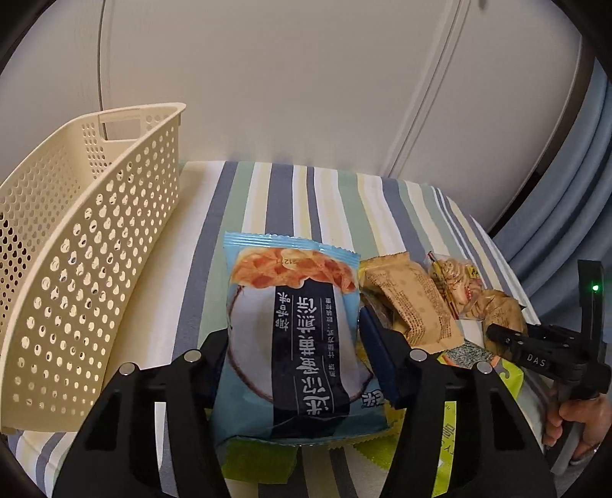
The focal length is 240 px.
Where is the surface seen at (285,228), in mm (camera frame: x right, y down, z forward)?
(-18, -24, 236)

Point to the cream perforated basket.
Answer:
[76,237]

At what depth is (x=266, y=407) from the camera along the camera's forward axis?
2.58 inches

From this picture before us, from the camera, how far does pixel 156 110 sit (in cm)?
15.8

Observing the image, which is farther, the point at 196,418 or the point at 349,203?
the point at 349,203

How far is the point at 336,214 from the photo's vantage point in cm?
26.6

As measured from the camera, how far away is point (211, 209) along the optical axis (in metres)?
0.230

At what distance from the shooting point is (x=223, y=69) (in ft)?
0.636

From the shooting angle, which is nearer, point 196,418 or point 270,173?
point 196,418

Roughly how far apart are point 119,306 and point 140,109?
0.179 meters

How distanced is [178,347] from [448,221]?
15.13 inches

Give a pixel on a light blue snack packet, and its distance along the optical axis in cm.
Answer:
[290,306], 9.3 cm

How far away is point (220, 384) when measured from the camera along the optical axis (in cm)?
7.0

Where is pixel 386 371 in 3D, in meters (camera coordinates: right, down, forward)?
(0.031, 0.045, 0.076)

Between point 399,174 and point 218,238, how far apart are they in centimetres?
29.2

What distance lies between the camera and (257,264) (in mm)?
103

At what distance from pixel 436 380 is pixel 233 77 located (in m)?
0.304

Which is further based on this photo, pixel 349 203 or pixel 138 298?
pixel 349 203

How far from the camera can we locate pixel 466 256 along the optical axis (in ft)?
0.926
